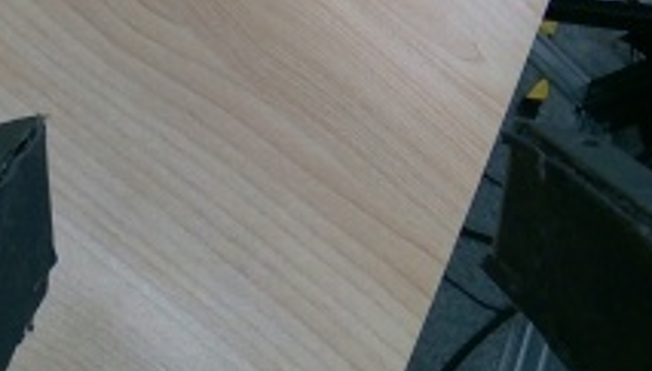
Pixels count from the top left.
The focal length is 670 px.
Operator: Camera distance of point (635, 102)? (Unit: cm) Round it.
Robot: Close to 134 centimeters.
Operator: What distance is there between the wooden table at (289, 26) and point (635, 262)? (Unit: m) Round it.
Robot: They're about 0.18 meters apart.
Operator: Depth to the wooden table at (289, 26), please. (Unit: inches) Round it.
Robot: Roughly 10 inches.
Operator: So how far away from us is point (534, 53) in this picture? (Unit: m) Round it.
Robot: 1.37 meters from the camera.
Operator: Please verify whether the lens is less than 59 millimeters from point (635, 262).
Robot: no
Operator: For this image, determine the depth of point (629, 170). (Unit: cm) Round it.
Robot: Point (629, 170) sits about 9 centimeters away.
